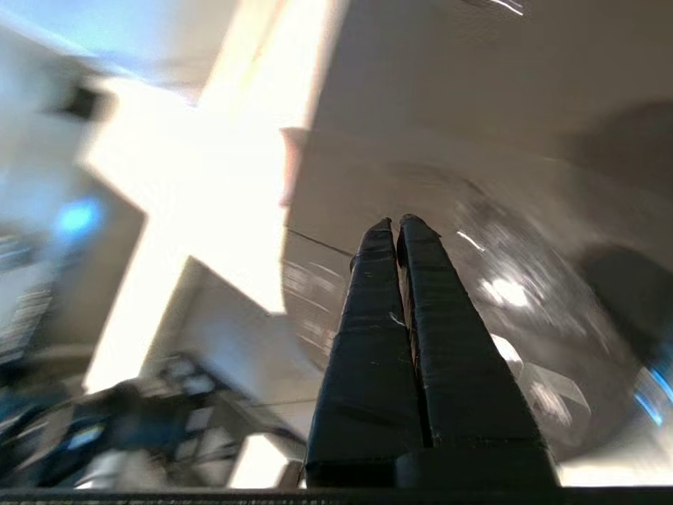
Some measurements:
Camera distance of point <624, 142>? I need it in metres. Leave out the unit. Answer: 0.165
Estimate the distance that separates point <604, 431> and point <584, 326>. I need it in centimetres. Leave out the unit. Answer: 4.0
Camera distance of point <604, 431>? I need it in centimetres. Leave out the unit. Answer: 16.4
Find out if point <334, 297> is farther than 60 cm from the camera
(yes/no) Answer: no
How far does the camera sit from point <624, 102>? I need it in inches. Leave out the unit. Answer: 6.5
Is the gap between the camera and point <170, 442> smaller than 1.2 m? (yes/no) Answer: yes
